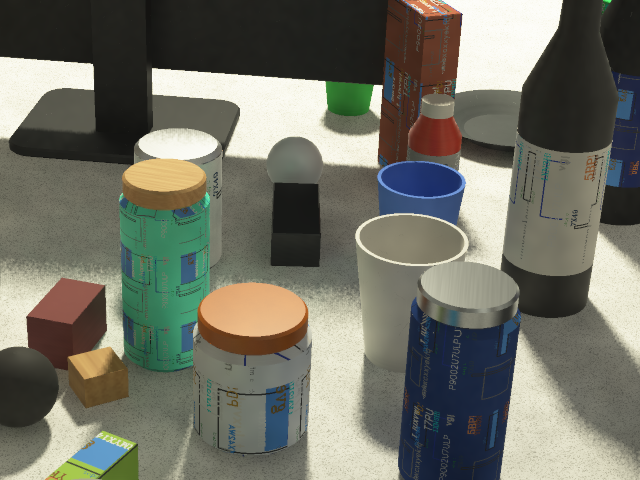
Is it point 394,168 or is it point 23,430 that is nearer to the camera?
point 23,430

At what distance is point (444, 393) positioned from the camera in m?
0.852

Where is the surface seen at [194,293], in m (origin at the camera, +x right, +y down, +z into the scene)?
(-0.093, 0.040, 0.990)

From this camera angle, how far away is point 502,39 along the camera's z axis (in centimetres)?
173.5

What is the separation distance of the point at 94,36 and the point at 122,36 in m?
0.029

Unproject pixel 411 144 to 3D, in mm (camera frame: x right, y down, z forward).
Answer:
(85, -88, 1242)

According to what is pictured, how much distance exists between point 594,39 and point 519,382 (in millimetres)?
269

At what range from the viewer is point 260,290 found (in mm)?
937

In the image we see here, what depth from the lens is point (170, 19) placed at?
4.446ft

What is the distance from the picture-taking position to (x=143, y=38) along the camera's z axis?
52.72 inches

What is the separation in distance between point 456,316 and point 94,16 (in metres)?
0.651

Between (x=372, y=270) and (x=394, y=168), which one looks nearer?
(x=372, y=270)

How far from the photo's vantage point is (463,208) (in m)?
1.290

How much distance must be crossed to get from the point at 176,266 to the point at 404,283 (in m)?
0.167

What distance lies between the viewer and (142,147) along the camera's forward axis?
1.117 meters

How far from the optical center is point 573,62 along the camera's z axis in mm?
1025

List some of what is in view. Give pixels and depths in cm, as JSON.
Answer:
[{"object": "block", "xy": [98, 377], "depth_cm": 96.5}]
